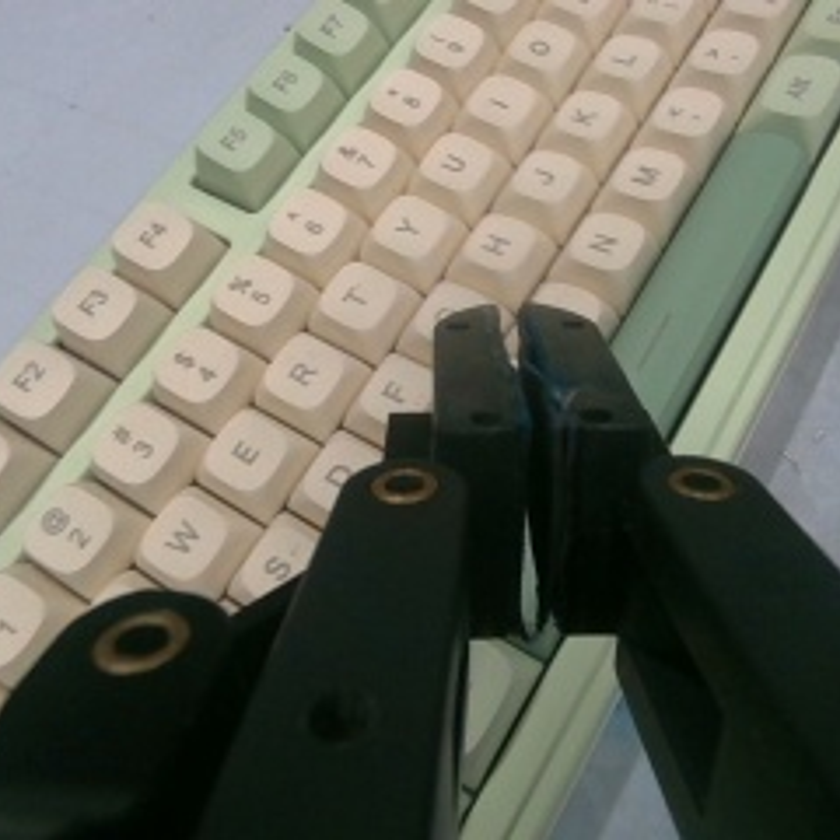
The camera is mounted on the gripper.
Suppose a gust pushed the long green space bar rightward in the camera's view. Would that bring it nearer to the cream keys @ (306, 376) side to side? no
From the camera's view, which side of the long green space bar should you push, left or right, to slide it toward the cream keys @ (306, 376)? right
